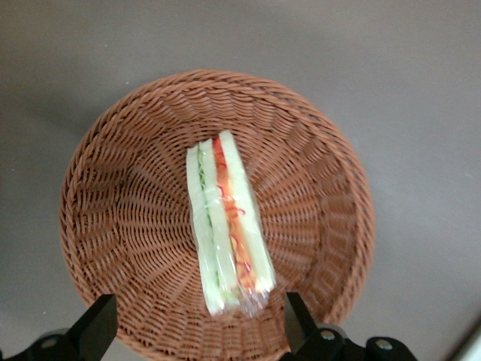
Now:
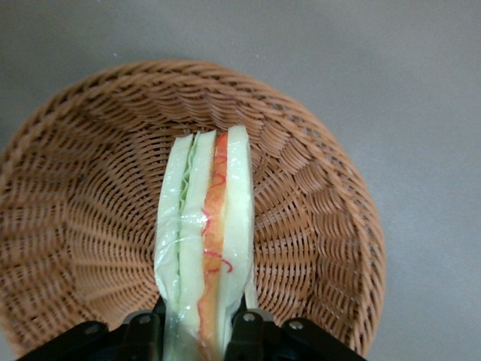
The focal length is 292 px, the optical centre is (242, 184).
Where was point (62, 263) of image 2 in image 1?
[122, 256]
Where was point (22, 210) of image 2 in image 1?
[86, 217]
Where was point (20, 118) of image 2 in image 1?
[63, 150]
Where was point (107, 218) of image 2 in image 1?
[150, 210]
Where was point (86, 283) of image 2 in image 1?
[144, 267]
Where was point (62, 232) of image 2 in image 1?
[117, 230]
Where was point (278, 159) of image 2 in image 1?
[271, 131]
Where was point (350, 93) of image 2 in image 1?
[313, 68]
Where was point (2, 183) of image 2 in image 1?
[71, 196]
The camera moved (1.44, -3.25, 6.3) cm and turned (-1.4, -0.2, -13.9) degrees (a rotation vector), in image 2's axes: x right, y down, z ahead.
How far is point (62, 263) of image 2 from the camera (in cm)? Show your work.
Match in image 1: (122, 256)
Lens distortion: small
With the camera's turn undone = (122, 256) rotated by (1.4, 0.2, 13.9) degrees = (111, 218)
Shift in x = 111 - 62 = 49 px
Pixels from centre = 111 - 242 = -131 px
Depth = (focal length * move right - pixels from centre * move ahead) / shift = (292 * 1.44 - (-131) * 6.3) / 49 = (420.48 - (-825.3)) / 49 = 1245.78 / 49 = 25.4 cm
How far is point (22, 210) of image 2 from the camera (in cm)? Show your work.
Match in image 1: (86, 217)
Lens distortion: small
With the camera's turn undone = (86, 217) rotated by (1.4, 0.2, 13.9) degrees = (85, 172)
Shift in x = 85 - 22 = 63 px
Pixels from centre = 85 - 242 = -157 px
Depth = (focal length * move right - pixels from centre * move ahead) / shift = (292 * 1.44 - (-157) * 6.3) / 63 = (420.48 - (-989.1)) / 63 = 1409.58 / 63 = 22.4 cm
